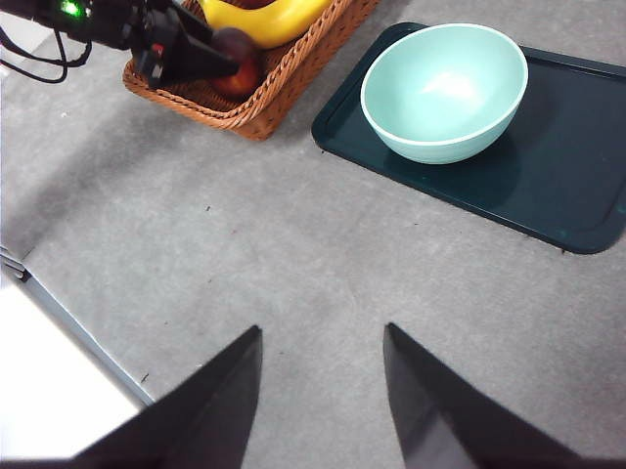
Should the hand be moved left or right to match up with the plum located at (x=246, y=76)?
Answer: left
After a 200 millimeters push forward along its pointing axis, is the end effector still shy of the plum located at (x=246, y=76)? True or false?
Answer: true
